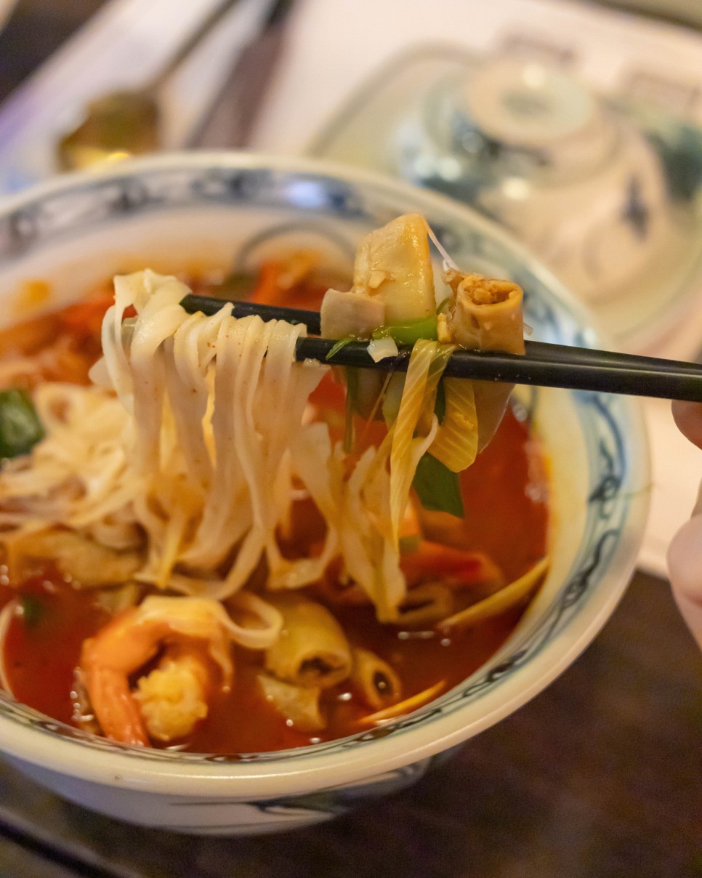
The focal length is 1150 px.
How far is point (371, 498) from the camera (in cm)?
31.1
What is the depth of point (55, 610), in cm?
33.0
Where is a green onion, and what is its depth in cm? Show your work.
Pixel: (438, 486)
Edges: (419, 458), (459, 517)
Apparent span = √((459 - 419)² + (517 - 458)²) = 71 px
Actual span ≈ 1.8 cm
Distance = focal length · actual span / apparent span = 1150 · 1.8 / 71 = 29.2 cm
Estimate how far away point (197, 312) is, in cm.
29.5
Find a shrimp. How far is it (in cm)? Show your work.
Pixel: (172, 674)
Edges: (100, 726), (219, 605)
Apparent span = √((219 - 100)² + (726 - 605)²) = 170 px
Actual span ≈ 4.5 cm
Distance = focal length · actual span / apparent span = 1150 · 4.5 / 170 = 30.4 cm
